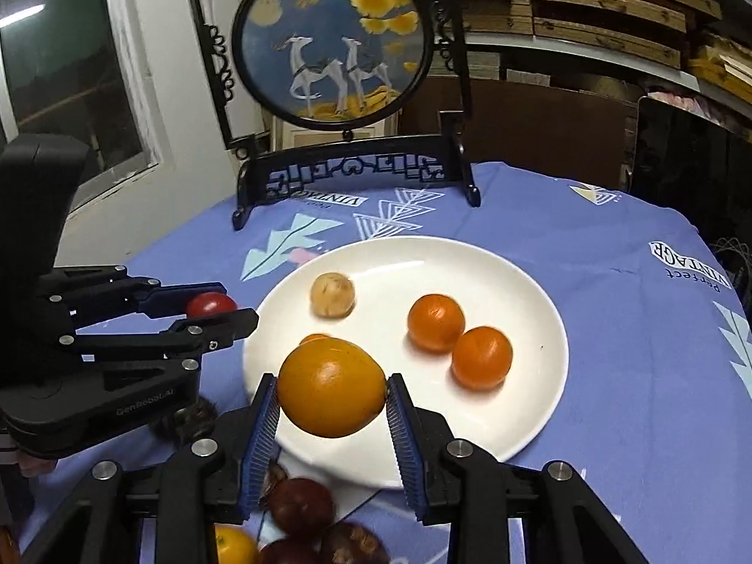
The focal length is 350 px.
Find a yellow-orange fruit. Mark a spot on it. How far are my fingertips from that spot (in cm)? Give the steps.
Where the fingertips would meet: at (336, 391), depth ≈ 12.9 cm
Yellow-orange fruit: at (331, 388), depth ≈ 10.9 cm
Forward = object depth - fingertip depth = 10.9 - 12.9 = -2.0 cm
Right of the fingertips ≈ -0.2 cm
Down from the fingertips ≈ -0.7 cm
Straight-line distance = √(forward² + right² + down²) = √((-2.0)² + (-0.2)² + (-0.7)²) = 2.1 cm
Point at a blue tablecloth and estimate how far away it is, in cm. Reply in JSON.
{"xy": [611, 363], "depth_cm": 21.8}
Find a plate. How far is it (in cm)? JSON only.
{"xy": [528, 418], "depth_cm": 18.4}
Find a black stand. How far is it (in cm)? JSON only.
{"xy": [331, 50], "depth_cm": 41.5}
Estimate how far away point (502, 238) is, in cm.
39.2
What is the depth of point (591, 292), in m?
0.285
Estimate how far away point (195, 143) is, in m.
1.282
